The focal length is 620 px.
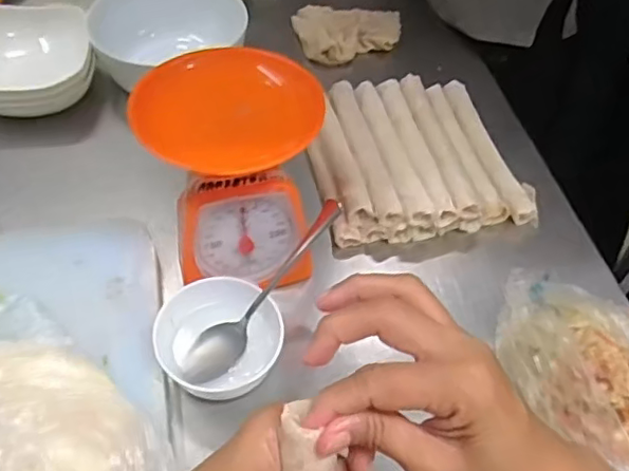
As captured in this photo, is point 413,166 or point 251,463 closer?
point 251,463

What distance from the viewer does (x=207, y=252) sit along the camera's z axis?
562 millimetres

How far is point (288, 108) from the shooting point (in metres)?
0.511

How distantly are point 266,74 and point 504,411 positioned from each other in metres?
0.348

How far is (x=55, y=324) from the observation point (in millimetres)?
524

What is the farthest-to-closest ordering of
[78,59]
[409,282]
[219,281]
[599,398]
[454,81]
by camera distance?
[454,81] > [78,59] > [219,281] > [599,398] > [409,282]

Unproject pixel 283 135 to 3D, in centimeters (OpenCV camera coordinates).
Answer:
(-2.5, -8.2, 51.1)

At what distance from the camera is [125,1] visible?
2.437 feet

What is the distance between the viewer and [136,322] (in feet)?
1.750

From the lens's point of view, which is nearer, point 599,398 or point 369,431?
point 369,431

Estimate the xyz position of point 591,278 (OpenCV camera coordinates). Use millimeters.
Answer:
(290, 45, 659)

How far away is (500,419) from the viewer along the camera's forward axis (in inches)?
10.08

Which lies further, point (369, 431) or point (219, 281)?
point (219, 281)

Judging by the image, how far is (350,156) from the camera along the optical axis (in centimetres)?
66.4

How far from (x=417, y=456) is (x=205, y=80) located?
0.350m

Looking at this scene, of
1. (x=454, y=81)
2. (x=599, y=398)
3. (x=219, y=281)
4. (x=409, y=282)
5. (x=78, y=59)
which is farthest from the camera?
(x=454, y=81)

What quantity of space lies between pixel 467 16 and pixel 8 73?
22.76 inches

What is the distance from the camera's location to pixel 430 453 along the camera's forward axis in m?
0.263

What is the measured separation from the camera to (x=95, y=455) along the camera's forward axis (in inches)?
17.17

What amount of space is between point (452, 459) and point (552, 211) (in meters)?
0.519

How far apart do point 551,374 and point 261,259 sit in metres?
0.273

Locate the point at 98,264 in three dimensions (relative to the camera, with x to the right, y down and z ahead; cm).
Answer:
(-20.3, 2.7, 57.8)

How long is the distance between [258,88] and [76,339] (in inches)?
10.20
